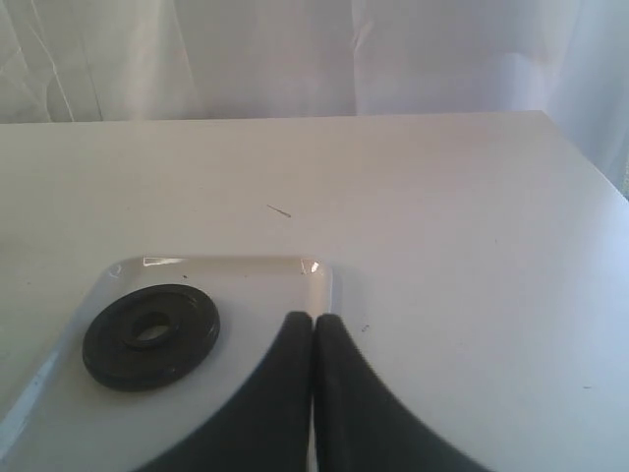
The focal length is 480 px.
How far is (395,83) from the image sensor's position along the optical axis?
27.34 inches

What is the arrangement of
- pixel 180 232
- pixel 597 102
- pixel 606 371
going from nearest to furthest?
pixel 606 371 < pixel 180 232 < pixel 597 102

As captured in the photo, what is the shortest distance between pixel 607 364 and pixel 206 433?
325 millimetres

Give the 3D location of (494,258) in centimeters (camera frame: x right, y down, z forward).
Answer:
(15.3, 3.8, 41.1)

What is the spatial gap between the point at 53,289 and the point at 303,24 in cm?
45.1

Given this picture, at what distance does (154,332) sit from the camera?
36.6 cm

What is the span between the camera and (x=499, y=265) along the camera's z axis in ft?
1.318

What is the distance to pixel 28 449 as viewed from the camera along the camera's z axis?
0.957ft

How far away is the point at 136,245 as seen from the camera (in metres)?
0.465

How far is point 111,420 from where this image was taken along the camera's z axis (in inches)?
11.96

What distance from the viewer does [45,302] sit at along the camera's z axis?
40.3cm

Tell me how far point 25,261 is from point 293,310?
26.8cm

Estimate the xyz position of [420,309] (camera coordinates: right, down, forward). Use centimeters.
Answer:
(8.1, 7.2, 36.5)

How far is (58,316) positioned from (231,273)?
13.8 cm

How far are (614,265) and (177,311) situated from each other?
1.138ft

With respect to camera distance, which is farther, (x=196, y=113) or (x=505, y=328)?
(x=196, y=113)

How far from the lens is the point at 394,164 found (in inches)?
22.38

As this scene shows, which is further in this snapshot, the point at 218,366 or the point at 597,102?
the point at 597,102

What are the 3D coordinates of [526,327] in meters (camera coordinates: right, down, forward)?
(0.150, 0.081, 0.343)

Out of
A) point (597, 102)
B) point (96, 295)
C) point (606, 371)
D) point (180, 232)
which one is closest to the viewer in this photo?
point (606, 371)

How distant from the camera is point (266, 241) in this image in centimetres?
45.4

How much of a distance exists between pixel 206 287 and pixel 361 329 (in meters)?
0.136
